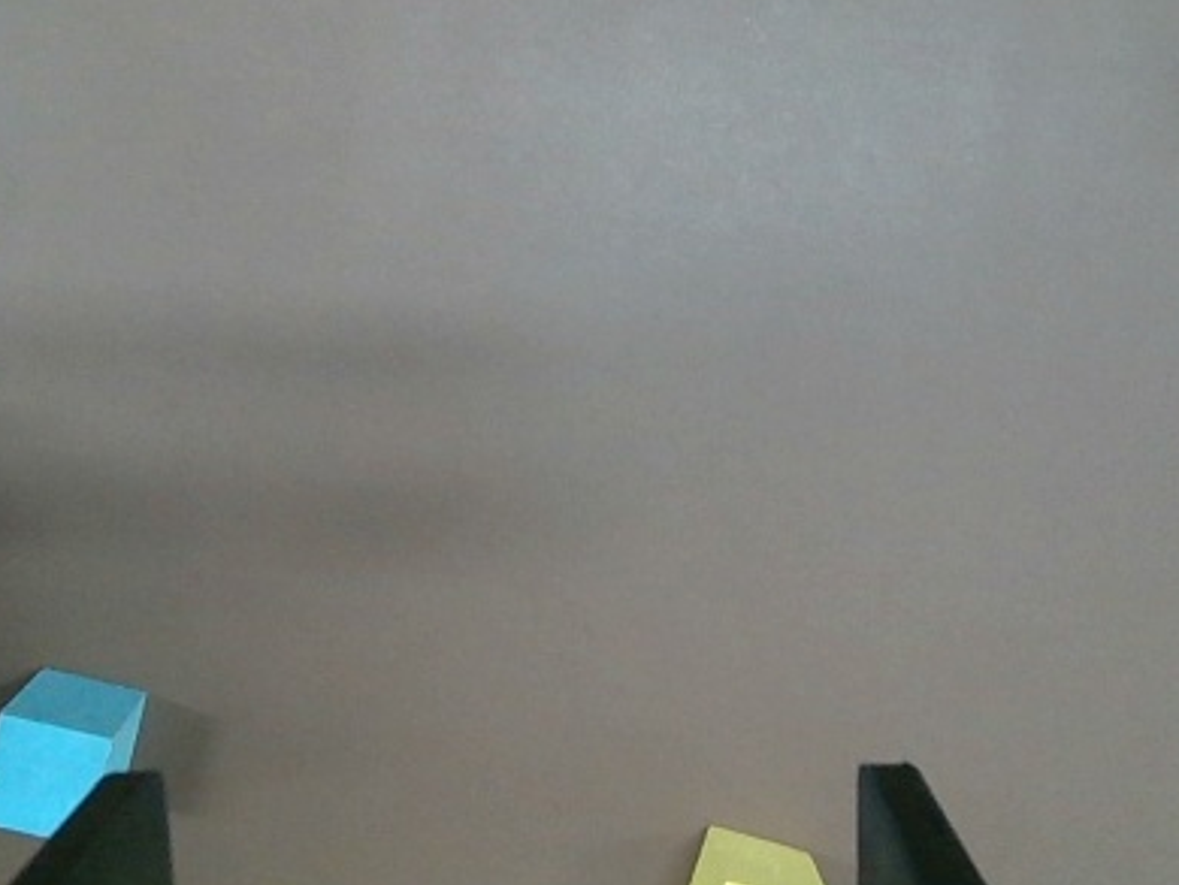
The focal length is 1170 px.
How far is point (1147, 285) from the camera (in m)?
0.65
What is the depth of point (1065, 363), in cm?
65.1
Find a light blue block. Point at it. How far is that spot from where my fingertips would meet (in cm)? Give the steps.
Where the fingertips would meet: pixel (516, 787), depth ≈ 16.4 cm
Light blue block: pixel (64, 732), depth ≈ 59.3 cm
Forward = object depth − fingertip depth = 59.3 − 16.4 = 42.9 cm
Right of the fingertips ≈ -25.9 cm
Down from the fingertips ≈ 13.0 cm
Distance = √(forward² + right² + down²) = √(42.9² + (-25.9)² + 13.0²) = 51.8 cm
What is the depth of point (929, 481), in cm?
65.6
